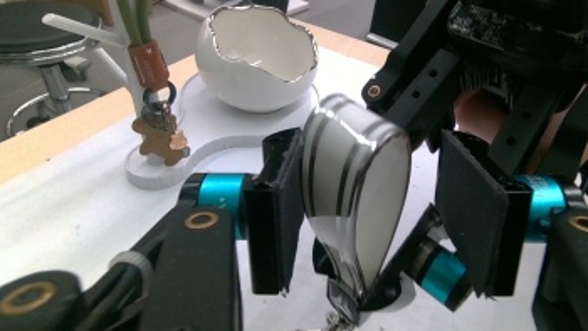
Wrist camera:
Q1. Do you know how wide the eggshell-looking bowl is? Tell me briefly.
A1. The estimated width of the eggshell-looking bowl is 0.133 metres.

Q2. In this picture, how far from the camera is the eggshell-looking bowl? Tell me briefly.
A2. Along the camera's viewing axis, the eggshell-looking bowl is 0.446 metres out.

